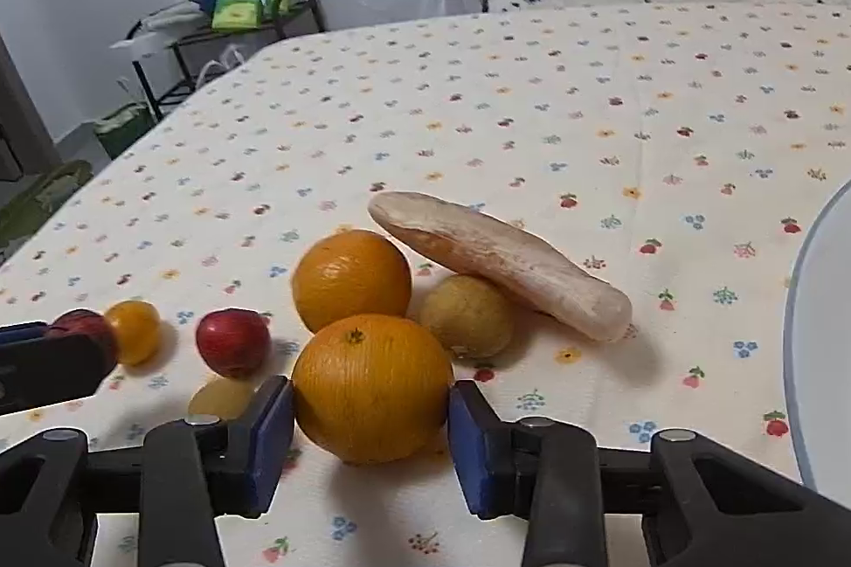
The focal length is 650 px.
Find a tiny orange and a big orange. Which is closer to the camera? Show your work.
Tiny orange: pixel (134, 330), depth ≈ 23.1 cm
Big orange: pixel (371, 387), depth ≈ 13.8 cm
Comparison: 13.8 < 23.1
Closer to the camera: big orange
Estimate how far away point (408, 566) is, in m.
0.146
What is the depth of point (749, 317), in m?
0.175
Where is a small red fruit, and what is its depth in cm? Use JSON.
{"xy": [231, 342], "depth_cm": 20.7}
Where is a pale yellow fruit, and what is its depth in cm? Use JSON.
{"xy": [221, 398], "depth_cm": 18.3}
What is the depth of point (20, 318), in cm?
28.8
